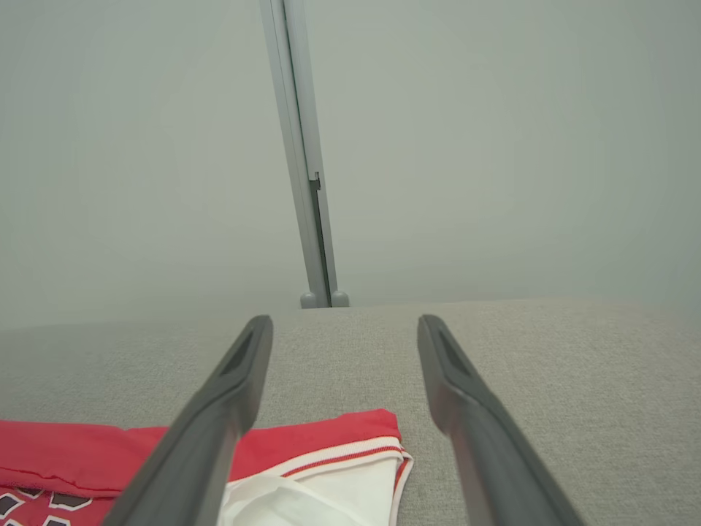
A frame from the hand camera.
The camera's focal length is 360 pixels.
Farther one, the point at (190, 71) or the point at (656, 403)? the point at (190, 71)
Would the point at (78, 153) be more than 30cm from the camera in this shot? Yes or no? yes
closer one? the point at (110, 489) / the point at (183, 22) the point at (110, 489)
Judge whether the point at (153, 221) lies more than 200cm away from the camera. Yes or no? no
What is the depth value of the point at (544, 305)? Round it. around 45cm
